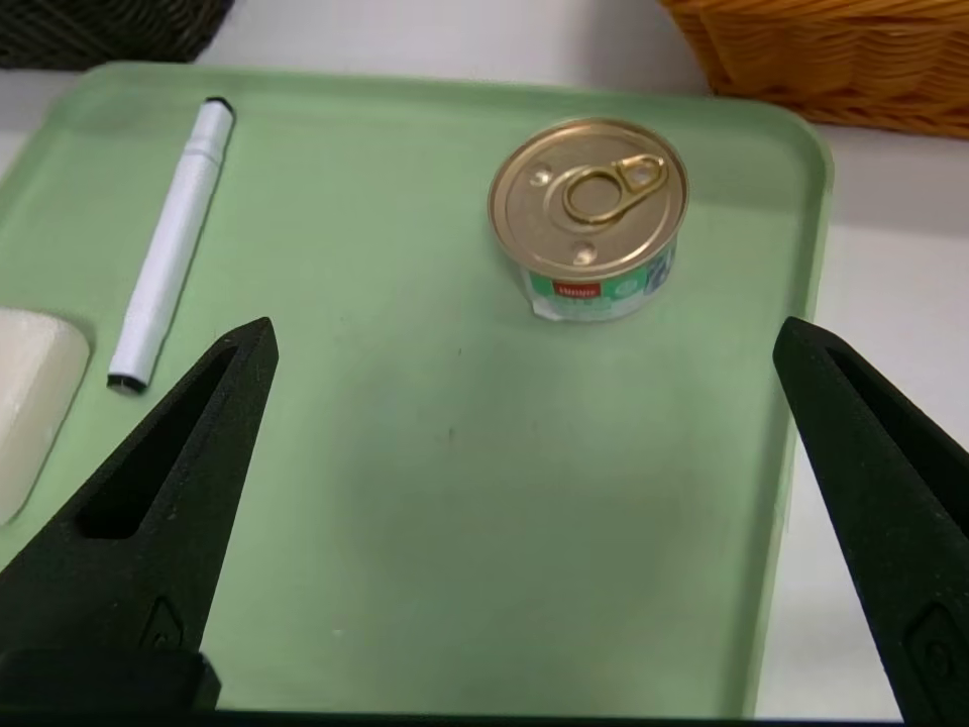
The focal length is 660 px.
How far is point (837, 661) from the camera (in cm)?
18.4
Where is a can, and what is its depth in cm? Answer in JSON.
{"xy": [588, 185], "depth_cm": 22.7}
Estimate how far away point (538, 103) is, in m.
0.287
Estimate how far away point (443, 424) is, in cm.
23.9
